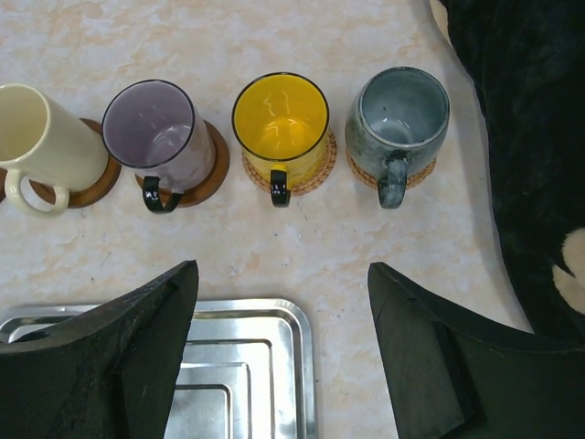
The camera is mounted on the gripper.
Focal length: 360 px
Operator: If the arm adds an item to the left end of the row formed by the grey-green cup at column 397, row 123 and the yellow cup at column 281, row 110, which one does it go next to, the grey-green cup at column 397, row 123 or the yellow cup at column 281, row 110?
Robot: The yellow cup
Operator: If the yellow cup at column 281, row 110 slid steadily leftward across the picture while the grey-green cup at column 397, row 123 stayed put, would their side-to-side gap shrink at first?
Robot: No
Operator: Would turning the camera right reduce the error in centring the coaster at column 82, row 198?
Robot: No
